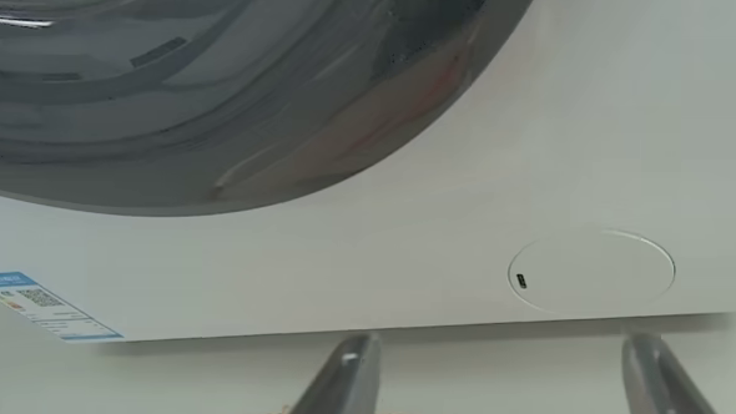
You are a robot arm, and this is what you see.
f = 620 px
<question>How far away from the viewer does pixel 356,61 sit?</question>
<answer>I'd say 28.5 centimetres.</answer>
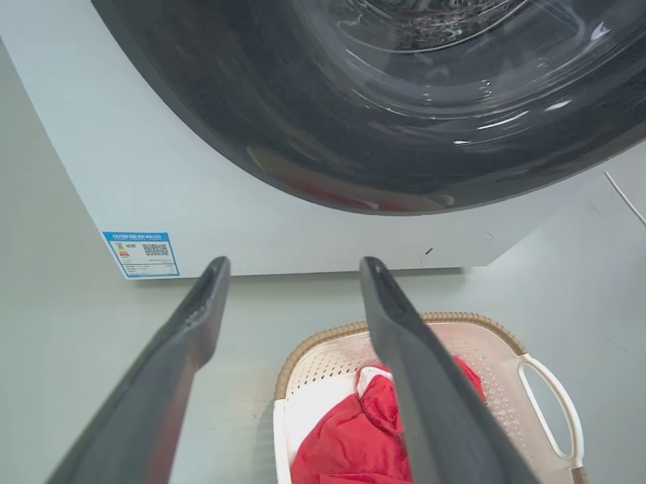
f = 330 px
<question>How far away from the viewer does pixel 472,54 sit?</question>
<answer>I'd say 29.0 centimetres.</answer>
